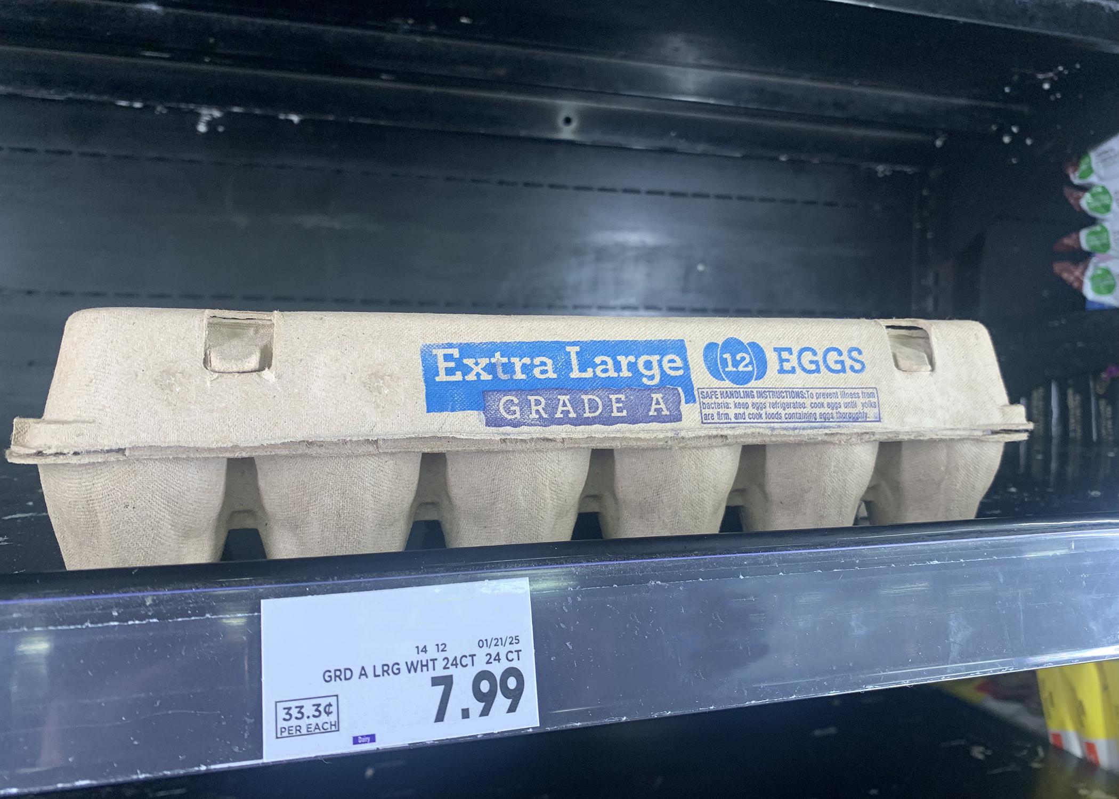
Need depth of the white price tag at (395, 666) from the camera. Depth: 0.258 metres.
Please verify whether the lens is less than 0.75 metres from the point at (767, 496). (yes/no) yes
Where along the depth axis is the point at (125, 514), counting from the camera? Roughly 0.290 metres.
